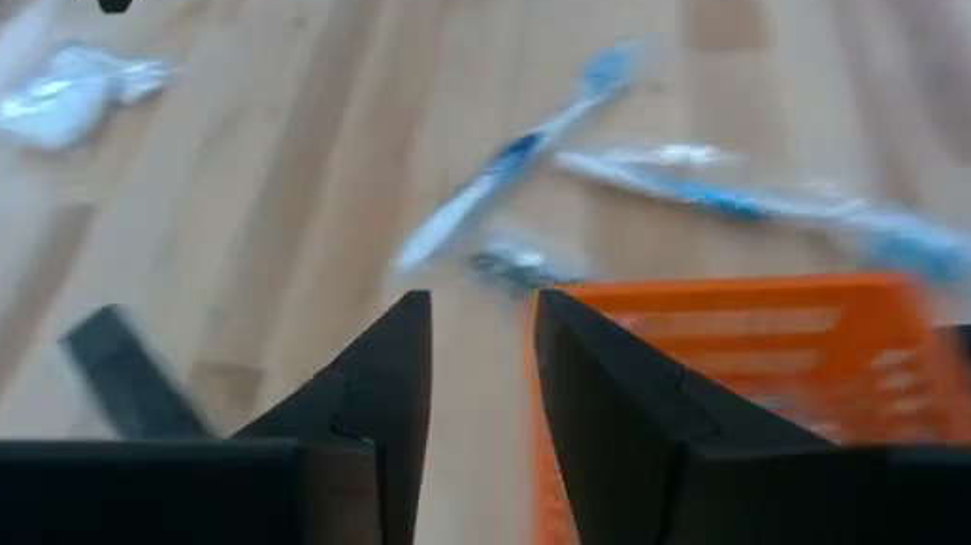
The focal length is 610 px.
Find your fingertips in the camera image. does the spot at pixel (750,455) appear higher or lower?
The spot at pixel (750,455) is lower in the camera image.
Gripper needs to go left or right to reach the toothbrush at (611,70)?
The toothbrush at (611,70)? right.
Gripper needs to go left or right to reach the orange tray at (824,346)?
The orange tray at (824,346)? right.
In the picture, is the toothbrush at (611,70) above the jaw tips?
Yes.
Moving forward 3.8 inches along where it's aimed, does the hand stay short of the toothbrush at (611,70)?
yes
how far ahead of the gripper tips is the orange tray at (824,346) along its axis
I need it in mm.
Close to 75 millimeters.
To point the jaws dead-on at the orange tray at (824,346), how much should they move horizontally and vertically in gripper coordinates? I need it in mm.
Shift 116 millimeters right and 54 millimeters down.
